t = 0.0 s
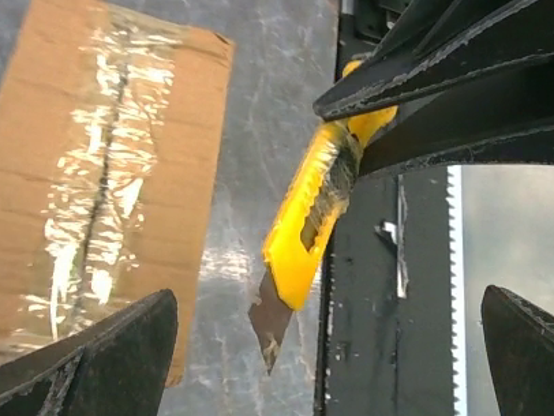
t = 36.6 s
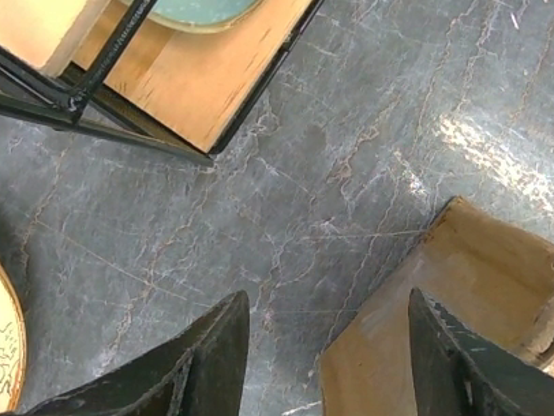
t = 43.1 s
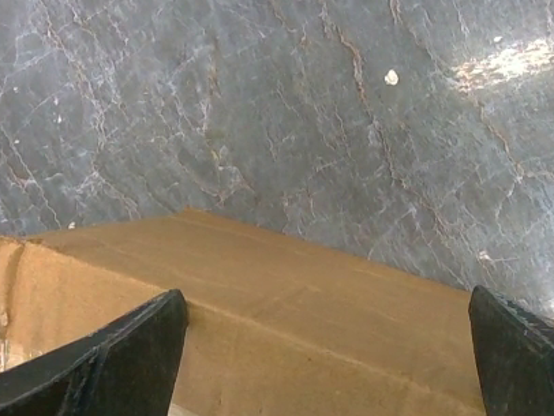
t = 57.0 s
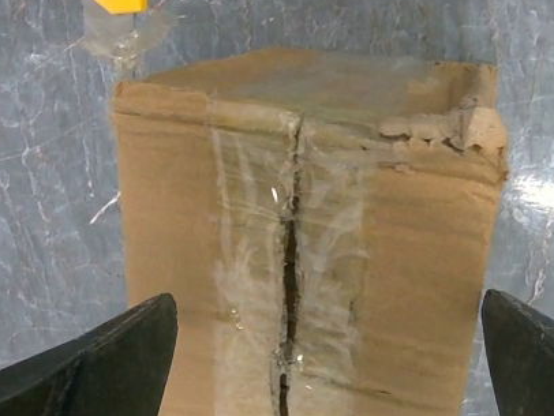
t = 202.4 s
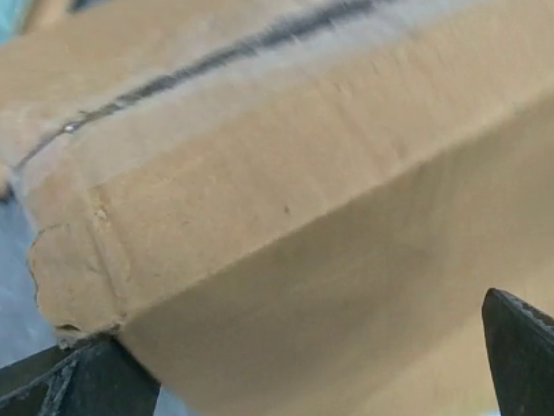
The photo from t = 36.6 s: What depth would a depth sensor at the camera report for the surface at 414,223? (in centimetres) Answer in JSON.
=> {"result_cm": 26.7}
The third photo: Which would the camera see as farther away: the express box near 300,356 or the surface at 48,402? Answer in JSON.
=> {"result": "express box near 300,356"}
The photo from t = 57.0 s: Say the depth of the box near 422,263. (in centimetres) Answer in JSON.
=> {"result_cm": 14.3}
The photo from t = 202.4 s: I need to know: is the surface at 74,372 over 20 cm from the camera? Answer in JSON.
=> {"result": false}
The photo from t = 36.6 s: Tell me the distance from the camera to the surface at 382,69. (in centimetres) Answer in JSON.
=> {"result_cm": 26.4}
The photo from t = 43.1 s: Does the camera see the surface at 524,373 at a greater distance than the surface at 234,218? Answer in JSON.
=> {"result": false}
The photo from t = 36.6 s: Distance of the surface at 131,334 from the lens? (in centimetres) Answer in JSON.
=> {"result_cm": 27.7}
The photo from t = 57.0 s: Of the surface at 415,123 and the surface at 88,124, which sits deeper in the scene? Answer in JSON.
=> {"result": "surface at 88,124"}
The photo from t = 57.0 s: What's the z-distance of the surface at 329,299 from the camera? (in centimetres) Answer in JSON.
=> {"result_cm": 15.6}
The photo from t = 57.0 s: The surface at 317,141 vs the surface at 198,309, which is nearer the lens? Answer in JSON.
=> {"result": "surface at 317,141"}
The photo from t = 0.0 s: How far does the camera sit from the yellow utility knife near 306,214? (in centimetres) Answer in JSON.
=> {"result_cm": 16.2}
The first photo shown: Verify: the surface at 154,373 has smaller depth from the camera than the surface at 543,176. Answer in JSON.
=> {"result": true}
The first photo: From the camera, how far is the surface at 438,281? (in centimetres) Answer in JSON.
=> {"result_cm": 46.5}
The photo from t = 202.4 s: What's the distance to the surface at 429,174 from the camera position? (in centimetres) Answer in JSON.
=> {"result_cm": 13.1}
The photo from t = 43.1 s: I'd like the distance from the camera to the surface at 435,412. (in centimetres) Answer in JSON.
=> {"result_cm": 12.9}
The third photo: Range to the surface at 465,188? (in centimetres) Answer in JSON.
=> {"result_cm": 25.3}
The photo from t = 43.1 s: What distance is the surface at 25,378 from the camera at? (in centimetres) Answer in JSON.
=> {"result_cm": 9.2}
